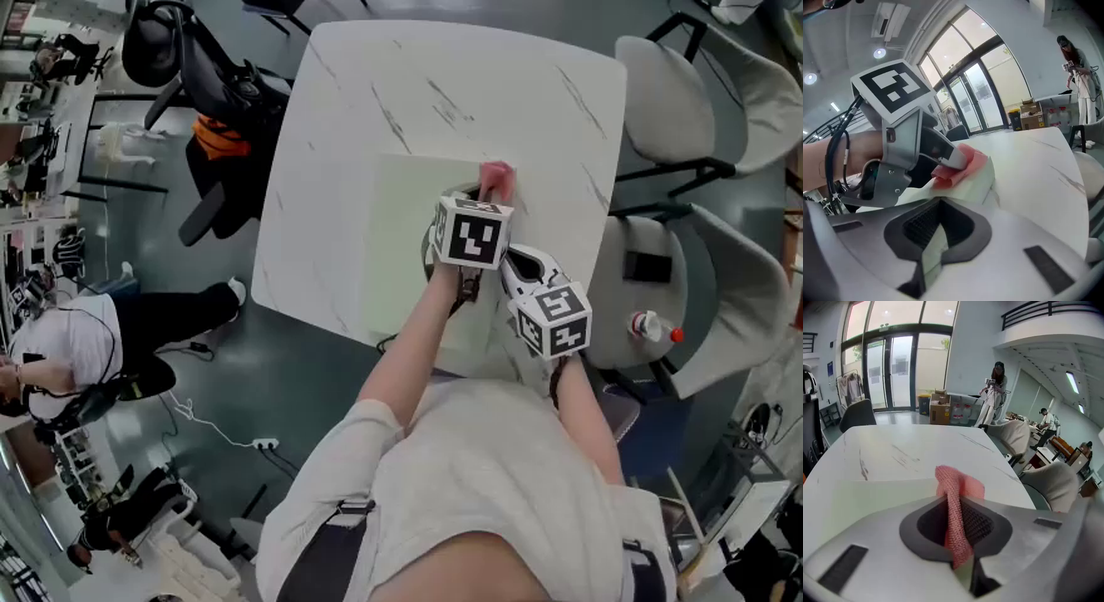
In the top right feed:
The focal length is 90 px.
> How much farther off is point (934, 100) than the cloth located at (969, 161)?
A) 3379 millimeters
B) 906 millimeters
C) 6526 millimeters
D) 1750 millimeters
A) 3379 millimeters
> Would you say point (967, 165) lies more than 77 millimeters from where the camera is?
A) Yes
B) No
A) Yes
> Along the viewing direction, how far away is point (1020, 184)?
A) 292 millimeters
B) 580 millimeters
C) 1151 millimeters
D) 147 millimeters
D) 147 millimeters
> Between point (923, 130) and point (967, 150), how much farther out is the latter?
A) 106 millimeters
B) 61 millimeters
B) 61 millimeters
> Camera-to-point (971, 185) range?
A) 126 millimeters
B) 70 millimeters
A) 126 millimeters
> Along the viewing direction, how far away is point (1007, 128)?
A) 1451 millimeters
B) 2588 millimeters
B) 2588 millimeters
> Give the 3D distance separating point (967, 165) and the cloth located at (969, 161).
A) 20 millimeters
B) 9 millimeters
B) 9 millimeters
